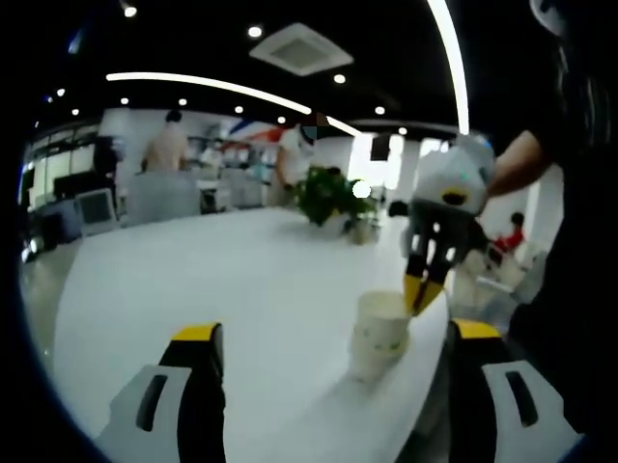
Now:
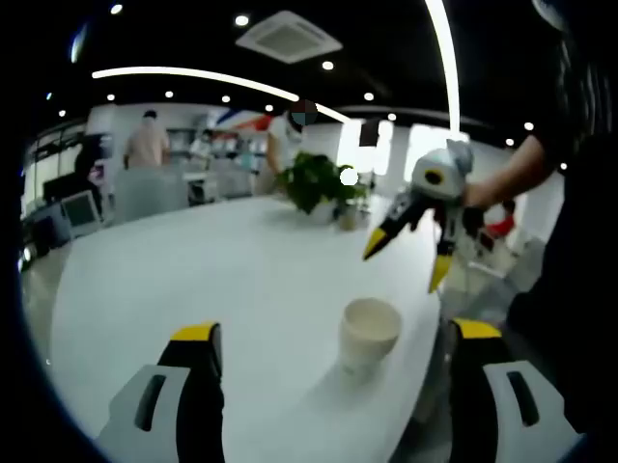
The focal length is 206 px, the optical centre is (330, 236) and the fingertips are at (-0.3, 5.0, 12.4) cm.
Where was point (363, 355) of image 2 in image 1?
[372, 364]
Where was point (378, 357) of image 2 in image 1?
[386, 366]
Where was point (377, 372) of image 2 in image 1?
[384, 381]
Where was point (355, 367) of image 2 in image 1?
[364, 376]
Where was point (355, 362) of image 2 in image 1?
[364, 371]
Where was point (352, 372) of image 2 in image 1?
[361, 381]
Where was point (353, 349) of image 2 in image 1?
[362, 359]
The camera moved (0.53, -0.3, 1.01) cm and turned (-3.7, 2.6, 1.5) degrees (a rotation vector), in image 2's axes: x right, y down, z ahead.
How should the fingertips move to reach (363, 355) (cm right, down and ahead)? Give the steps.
Match in image 1: (372, 364)
Lens distortion: too large to triangulate
Estimated depth ≈ 20.2 cm
Right of the camera ≈ 3.7 cm
Down from the camera ≈ 13.3 cm
From the fingertips = (right, down, depth) - fingertips = (3.7, 13.3, 20.2) - (-0.3, 5.0, 12.4) = (4.0, 8.3, 7.8) cm
Between the fingers? no
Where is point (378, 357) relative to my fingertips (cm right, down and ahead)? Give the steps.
Match in image 1: (386, 366)
Lens distortion: too large to triangulate
Estimated depth ≈ 20.0 cm
Right of the camera ≈ 5.4 cm
Down from the camera ≈ 13.7 cm
From the fingertips = (right, down, depth) - fingertips = (5.4, 13.7, 20.0) - (-0.3, 5.0, 12.4) = (5.7, 8.7, 7.6) cm
Between the fingers? no
